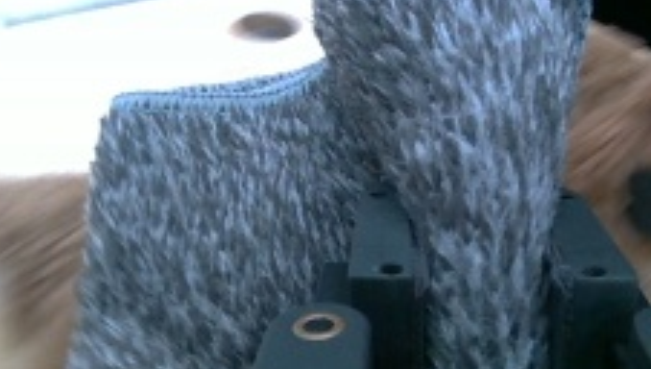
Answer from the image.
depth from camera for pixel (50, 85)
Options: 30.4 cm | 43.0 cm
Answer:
43.0 cm
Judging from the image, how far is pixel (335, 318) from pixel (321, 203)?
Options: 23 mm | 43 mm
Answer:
43 mm
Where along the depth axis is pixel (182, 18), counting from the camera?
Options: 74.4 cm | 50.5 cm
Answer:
50.5 cm
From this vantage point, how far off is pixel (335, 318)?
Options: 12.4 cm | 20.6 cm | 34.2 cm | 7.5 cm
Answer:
7.5 cm
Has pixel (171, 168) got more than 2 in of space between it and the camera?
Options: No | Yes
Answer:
Yes
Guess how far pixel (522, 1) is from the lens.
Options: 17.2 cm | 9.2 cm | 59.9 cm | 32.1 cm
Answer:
9.2 cm
